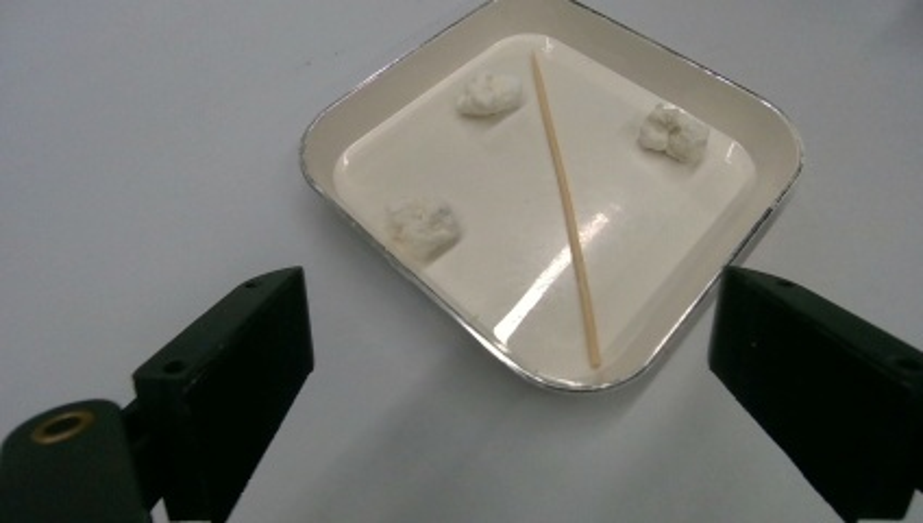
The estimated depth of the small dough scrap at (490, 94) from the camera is 19.7cm.
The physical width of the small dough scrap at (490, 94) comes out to 2.4cm.
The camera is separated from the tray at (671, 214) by 18.0cm.
